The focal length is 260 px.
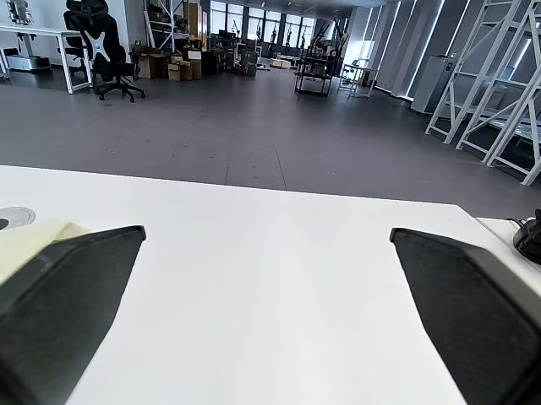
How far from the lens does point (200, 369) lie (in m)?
0.196

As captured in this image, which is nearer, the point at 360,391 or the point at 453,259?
the point at 453,259

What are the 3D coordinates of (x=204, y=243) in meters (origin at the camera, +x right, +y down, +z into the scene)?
(-0.081, 0.033, 0.314)

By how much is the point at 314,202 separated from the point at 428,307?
361mm

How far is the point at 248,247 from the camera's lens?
0.319m

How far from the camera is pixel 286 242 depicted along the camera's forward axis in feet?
1.110

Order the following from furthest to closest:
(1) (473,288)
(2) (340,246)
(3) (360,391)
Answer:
(2) (340,246)
(3) (360,391)
(1) (473,288)

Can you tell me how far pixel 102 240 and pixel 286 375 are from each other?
18.3 cm

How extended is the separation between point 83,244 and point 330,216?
1.221ft

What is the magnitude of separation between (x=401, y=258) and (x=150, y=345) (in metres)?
0.201

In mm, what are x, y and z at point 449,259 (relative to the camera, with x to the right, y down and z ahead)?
(49, 12, 70)

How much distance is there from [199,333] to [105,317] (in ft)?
0.518

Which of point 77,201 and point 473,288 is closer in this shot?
point 473,288

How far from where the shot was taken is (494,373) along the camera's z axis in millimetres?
53

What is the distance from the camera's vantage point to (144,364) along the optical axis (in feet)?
0.632

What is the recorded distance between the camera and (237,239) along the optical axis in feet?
1.079

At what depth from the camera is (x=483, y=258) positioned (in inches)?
2.46

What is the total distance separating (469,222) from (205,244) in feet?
1.556

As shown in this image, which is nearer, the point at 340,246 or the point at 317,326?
the point at 317,326

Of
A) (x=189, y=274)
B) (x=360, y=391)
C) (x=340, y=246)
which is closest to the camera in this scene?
(x=360, y=391)

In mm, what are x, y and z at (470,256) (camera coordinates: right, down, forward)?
(50, 10, 64)

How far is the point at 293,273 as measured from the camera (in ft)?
0.961

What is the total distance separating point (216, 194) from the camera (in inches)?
16.25
